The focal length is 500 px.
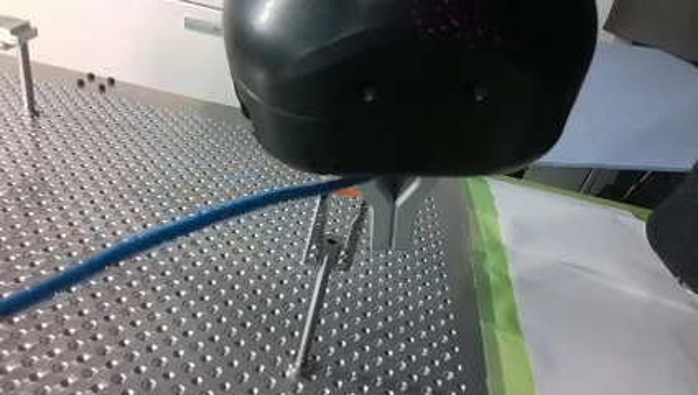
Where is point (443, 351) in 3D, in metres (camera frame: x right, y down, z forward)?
(0.077, 0.120, 0.433)

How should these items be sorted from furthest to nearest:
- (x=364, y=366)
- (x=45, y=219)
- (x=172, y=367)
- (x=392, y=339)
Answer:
(x=45, y=219), (x=392, y=339), (x=364, y=366), (x=172, y=367)

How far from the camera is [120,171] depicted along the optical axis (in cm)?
55.1

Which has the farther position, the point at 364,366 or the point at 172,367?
the point at 364,366

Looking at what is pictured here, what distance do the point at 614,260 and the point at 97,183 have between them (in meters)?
0.629

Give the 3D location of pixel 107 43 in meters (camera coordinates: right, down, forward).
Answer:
(-0.573, -0.393, 1.165)

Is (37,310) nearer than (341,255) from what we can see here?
No

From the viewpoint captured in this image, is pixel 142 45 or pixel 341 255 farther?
pixel 142 45

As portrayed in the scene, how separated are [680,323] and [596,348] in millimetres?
168

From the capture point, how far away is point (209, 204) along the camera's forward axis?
0.536 m

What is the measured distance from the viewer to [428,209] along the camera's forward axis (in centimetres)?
63.3

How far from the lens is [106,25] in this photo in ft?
3.763

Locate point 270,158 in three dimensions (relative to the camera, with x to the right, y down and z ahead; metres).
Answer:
(-0.110, -0.071, 0.654)

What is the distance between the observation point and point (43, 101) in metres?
0.644

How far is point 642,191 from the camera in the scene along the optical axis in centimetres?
114.9

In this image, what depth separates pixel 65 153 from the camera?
555 millimetres

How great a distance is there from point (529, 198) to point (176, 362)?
0.550 m

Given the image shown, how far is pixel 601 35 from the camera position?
1.272m

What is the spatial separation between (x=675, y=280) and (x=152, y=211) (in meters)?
0.661

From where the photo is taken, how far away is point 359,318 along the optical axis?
17.43 inches

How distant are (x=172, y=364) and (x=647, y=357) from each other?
0.452 m

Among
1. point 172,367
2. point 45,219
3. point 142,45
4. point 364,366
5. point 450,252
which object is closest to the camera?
point 172,367

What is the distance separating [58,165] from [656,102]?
3.154ft
